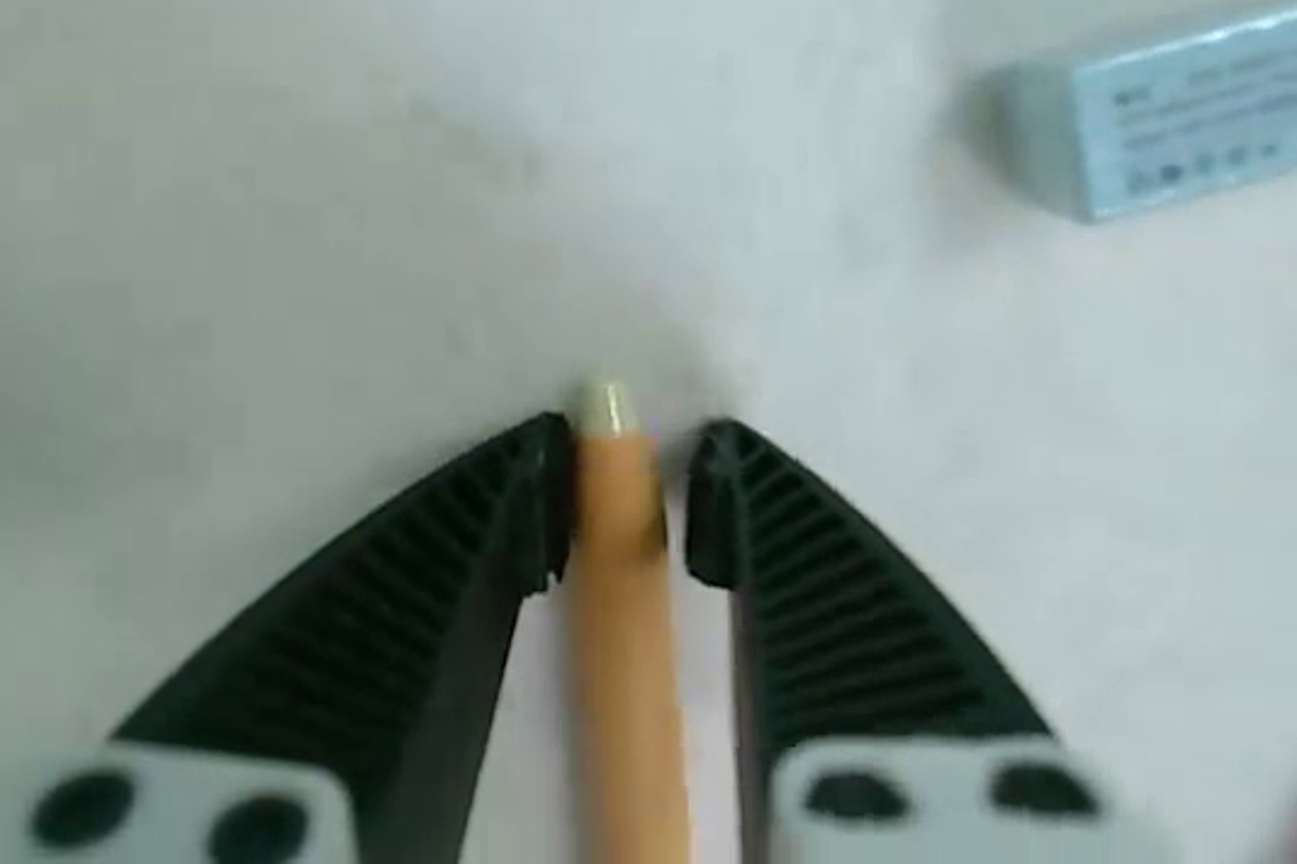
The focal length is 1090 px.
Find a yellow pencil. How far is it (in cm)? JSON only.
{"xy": [626, 672], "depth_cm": 13.6}
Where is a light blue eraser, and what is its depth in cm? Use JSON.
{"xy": [1210, 98], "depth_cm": 11.2}
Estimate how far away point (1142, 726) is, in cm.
14.3
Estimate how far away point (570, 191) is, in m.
0.13
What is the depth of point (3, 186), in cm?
12.5
